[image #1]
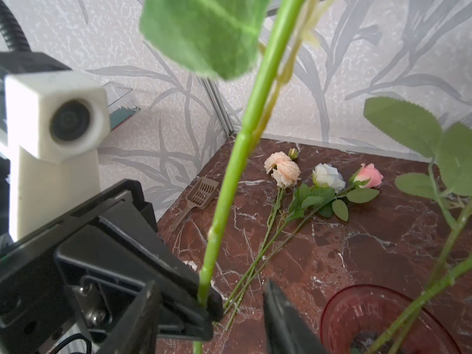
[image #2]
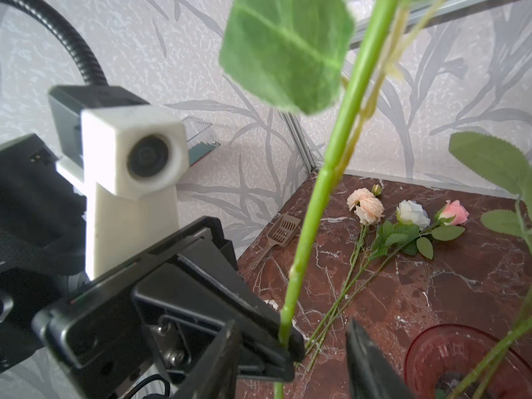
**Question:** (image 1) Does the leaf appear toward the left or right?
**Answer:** right

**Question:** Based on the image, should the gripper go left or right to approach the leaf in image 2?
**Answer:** right

